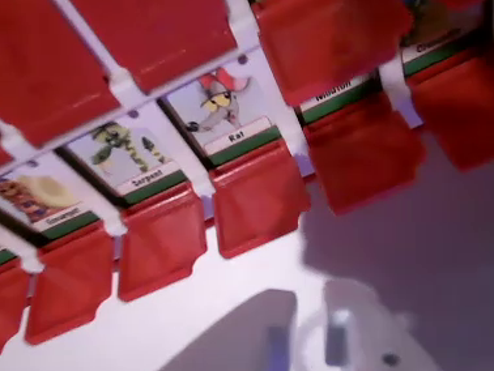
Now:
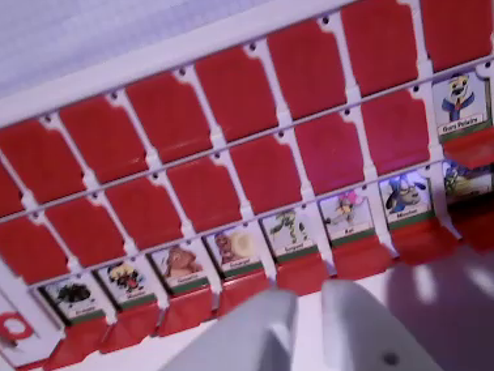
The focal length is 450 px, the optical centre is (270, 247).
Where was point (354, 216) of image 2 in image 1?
[239, 110]
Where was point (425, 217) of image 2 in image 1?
[365, 92]
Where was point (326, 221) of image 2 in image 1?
[188, 128]
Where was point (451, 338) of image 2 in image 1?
[412, 275]
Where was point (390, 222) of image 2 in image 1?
[303, 111]
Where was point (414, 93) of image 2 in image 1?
out of view
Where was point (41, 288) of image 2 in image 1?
out of view
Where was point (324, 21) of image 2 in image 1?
out of view
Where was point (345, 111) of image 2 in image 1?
out of view
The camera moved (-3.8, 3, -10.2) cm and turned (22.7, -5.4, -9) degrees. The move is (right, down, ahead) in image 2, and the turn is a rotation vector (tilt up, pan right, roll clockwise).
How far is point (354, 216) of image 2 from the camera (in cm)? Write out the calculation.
In image 1: (239, 110)
Lens distortion: small
Without the rotation = (239, 110) rotated by (-22.7, 5.4, 9) degrees = (289, 292)
Shift in y = 292 - 216 = 76 px
Pixels from centre = 292 - 247 = 45 px
Depth = (focal length * move down - pixels from centre * move ahead) / shift = (450 * 3 - 45 * (-10.2)) / 76 = (1350 - (-459)) / 76 = 1809 / 76 = 23.8 cm
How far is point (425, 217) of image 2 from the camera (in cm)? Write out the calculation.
In image 1: (365, 92)
Lens distortion: small
Without the rotation = (365, 92) rotated by (-22.7, 5.4, 9) degrees = (414, 293)
Shift in y = 293 - 217 = 76 px
Pixels from centre = 293 - 247 = 46 px
Depth = (focal length * move down - pixels from centre * move ahead) / shift = (450 * 3 - 46 * (-10.2)) / 76 = (1350 - (-469.2)) / 76 = 1819.2 / 76 = 23.9 cm
